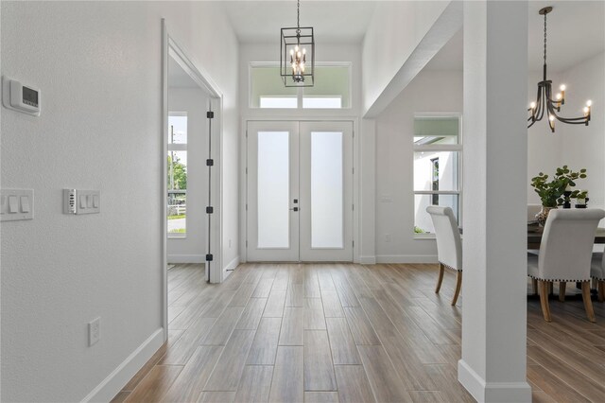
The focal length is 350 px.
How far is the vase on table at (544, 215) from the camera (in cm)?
365.5
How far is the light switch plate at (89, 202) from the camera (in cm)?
170.1
